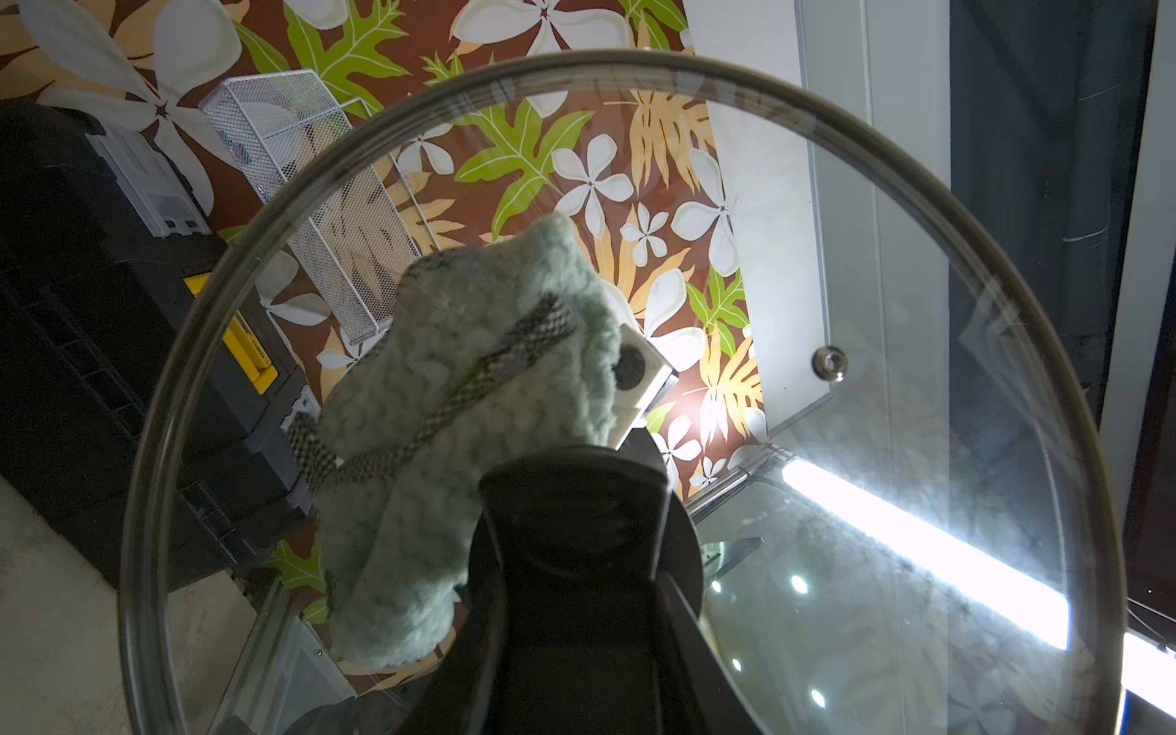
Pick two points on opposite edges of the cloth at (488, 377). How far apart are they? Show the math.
Actual span ≈ 14.1 cm
Endpoints: (325, 574), (586, 260)
Apparent span = √((586 - 325)² + (574 - 260)²) = 408 px
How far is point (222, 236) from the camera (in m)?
0.532
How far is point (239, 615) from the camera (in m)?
0.540
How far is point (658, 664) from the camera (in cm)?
7.5
